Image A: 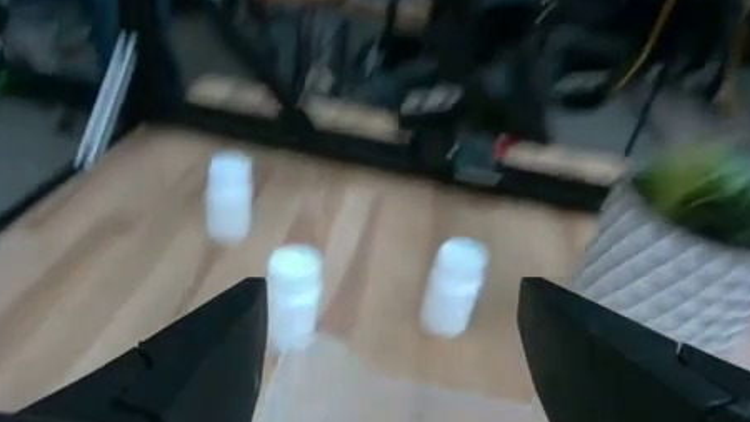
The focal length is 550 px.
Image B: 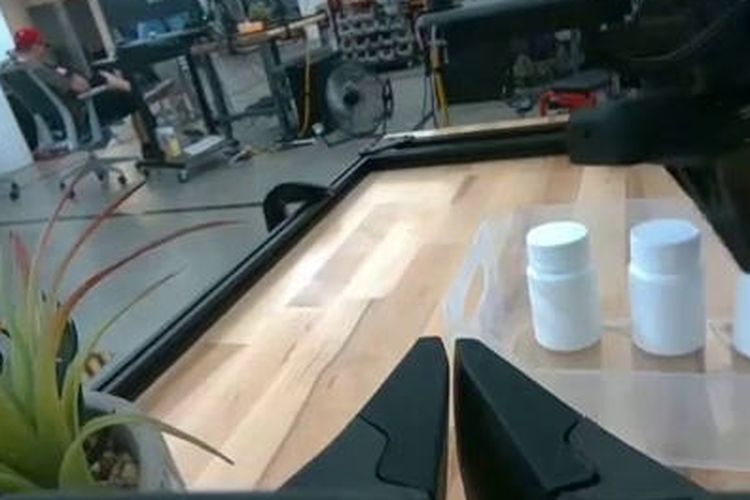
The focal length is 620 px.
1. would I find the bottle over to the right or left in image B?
Right
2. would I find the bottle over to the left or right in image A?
Left
